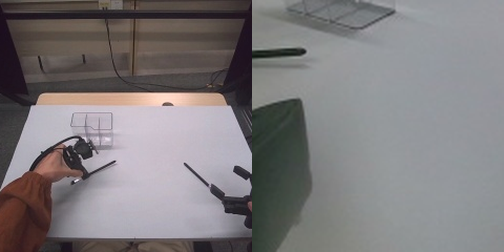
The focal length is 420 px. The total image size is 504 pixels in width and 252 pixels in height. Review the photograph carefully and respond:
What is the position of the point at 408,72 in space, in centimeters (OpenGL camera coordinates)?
(2.5, 4.4, -35.0)

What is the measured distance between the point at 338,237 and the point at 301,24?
0.983 feet

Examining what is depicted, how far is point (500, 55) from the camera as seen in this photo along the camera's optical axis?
0.346 m

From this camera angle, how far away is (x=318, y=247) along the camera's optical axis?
22.7cm

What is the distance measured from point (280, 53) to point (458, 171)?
0.736 feet

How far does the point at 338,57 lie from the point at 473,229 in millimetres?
231

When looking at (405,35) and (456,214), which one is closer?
(456,214)

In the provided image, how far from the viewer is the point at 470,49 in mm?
365

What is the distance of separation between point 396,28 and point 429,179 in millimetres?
223

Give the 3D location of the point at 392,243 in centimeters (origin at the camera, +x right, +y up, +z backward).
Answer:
(0.8, -5.8, -21.8)

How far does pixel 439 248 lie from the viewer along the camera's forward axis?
20.8 centimetres

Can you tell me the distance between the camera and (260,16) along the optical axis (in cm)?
51.0

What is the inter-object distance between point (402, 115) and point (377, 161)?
0.048 m

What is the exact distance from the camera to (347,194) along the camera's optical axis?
0.252 m

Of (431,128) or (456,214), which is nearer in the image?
(456,214)

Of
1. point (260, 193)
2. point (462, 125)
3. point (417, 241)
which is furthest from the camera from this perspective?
point (462, 125)

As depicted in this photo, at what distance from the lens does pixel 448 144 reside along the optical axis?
0.269 m

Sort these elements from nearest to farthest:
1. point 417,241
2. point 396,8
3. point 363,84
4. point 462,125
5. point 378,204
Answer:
point 417,241 < point 378,204 < point 462,125 < point 363,84 < point 396,8

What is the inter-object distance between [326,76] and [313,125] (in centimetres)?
6.8

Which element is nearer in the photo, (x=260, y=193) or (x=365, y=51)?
(x=260, y=193)

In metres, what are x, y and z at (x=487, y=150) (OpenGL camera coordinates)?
(0.068, -0.015, -0.256)

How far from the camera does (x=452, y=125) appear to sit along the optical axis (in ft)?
0.930

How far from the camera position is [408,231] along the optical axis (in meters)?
0.221
